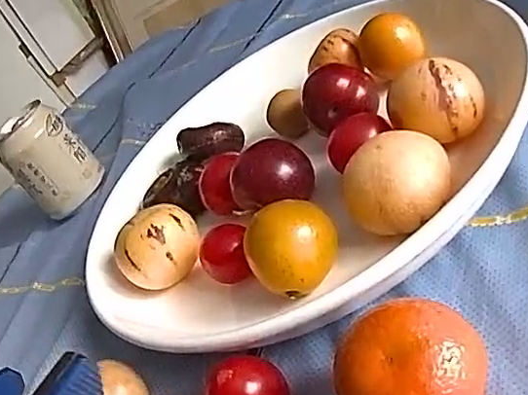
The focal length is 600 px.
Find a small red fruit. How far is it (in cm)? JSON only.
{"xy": [346, 129], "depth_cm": 27.2}
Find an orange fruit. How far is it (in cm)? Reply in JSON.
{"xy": [411, 366], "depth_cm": 15.9}
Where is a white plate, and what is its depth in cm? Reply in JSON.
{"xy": [200, 313], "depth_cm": 26.3}
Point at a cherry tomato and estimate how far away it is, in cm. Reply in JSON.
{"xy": [248, 392], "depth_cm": 19.9}
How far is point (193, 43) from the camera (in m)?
0.680
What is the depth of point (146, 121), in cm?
53.8
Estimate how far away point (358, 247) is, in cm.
25.2
